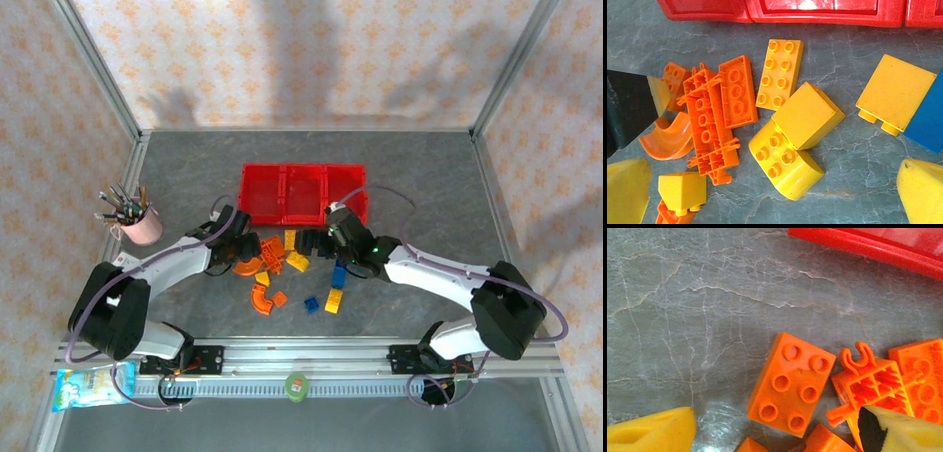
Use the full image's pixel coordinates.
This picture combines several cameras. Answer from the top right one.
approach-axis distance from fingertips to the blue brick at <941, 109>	4.5 cm.
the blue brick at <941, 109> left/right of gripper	Right.
